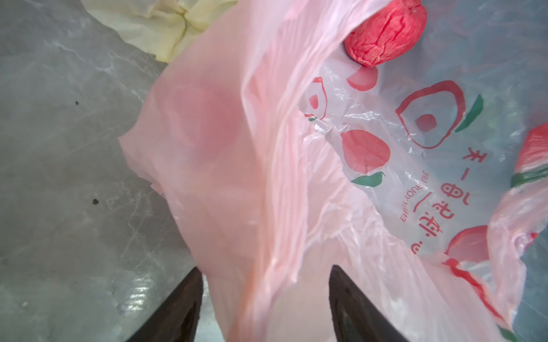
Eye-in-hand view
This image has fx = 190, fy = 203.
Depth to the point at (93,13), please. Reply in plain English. Close to 117 mm.
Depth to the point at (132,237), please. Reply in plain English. Close to 141 mm.
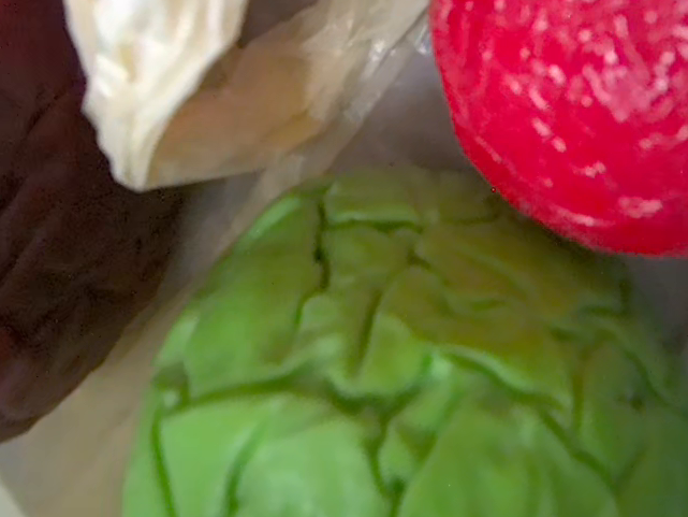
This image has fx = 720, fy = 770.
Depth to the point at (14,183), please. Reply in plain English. Close to 98 mm.
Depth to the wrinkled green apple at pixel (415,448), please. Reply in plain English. Close to 65 mm.
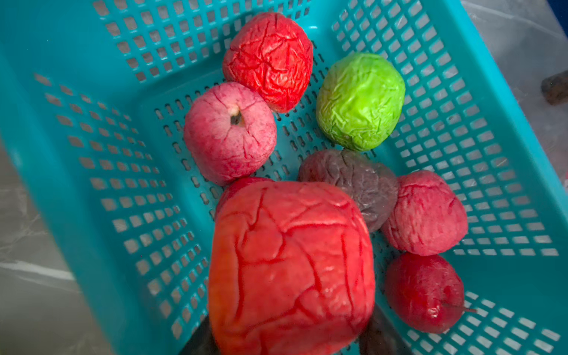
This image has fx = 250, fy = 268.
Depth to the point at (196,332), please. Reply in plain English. Close to 79 mm.
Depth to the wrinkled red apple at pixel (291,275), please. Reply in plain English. Close to 71 mm.
